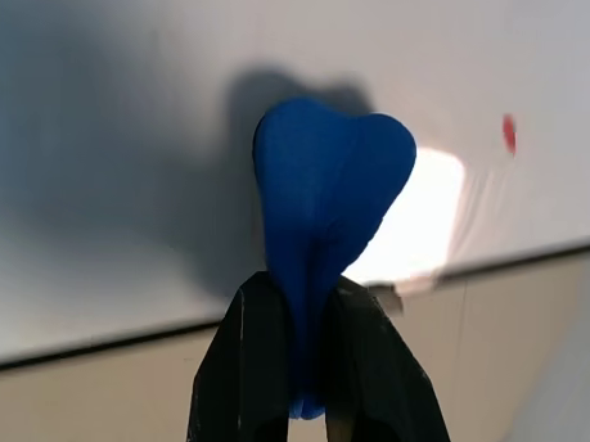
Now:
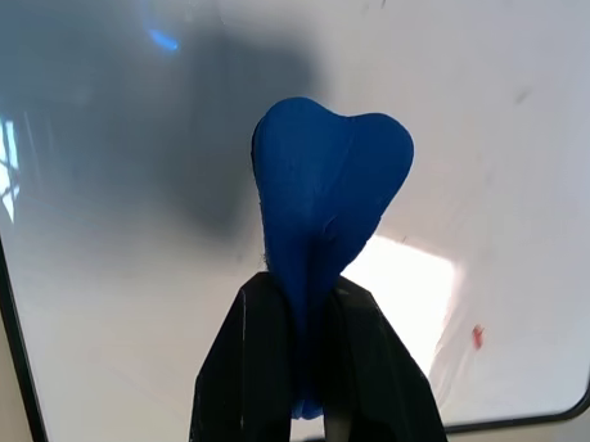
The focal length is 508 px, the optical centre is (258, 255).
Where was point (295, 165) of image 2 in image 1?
moved
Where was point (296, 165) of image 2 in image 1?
moved
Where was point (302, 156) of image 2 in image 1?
moved
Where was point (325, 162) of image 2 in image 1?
moved
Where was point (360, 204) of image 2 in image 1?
on the gripper
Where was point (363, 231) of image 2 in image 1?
on the gripper
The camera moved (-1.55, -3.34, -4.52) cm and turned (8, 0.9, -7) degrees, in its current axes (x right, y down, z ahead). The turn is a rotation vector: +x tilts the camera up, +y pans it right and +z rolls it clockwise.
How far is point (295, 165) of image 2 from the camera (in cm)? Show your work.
Same point in image 1: it moved, so can't triangulate
Estimated depth: about 10.5 cm
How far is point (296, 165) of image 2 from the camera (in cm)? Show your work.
Same point in image 1: it moved, so can't triangulate
Estimated depth: about 10.5 cm
